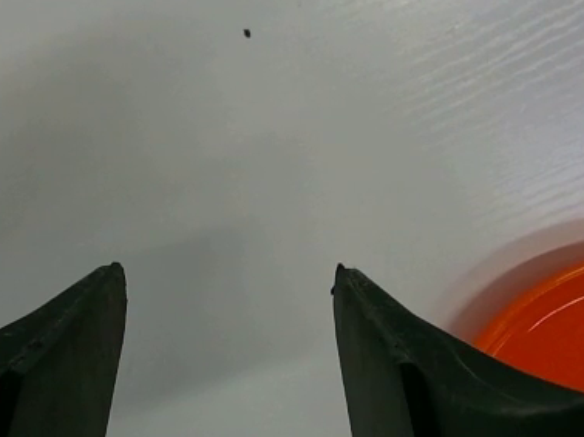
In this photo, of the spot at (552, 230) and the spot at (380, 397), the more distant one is the spot at (552, 230).
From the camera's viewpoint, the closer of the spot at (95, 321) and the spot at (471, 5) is the spot at (95, 321).
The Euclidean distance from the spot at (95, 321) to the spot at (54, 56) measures 5.0 inches.
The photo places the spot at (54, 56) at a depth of 8.2 inches.
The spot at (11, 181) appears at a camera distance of 8.8 inches.
